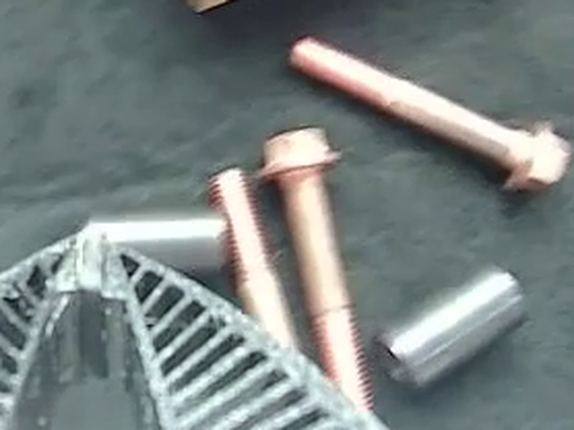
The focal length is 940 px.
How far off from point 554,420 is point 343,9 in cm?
11.6

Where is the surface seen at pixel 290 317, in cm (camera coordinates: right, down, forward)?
(0.1, 2.5, 23.7)

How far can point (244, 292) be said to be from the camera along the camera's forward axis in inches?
9.04

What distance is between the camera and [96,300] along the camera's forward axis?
127 millimetres

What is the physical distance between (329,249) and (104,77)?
7.1cm

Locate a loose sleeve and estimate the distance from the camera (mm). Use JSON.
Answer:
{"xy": [157, 236], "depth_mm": 218}

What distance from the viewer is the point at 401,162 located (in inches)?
9.81

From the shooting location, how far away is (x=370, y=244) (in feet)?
0.798

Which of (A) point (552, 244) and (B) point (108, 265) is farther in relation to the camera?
(A) point (552, 244)

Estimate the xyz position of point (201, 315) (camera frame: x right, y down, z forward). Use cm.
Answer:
(-1.1, 1.2, 11.8)

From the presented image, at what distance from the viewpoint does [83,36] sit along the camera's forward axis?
236 millimetres

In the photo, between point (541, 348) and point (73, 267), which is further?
point (541, 348)

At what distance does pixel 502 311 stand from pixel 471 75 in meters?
0.066

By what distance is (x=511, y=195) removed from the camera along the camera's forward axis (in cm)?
25.5

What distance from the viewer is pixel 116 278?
12.8 centimetres

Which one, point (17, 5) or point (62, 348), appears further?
point (17, 5)

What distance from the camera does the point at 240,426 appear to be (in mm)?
99
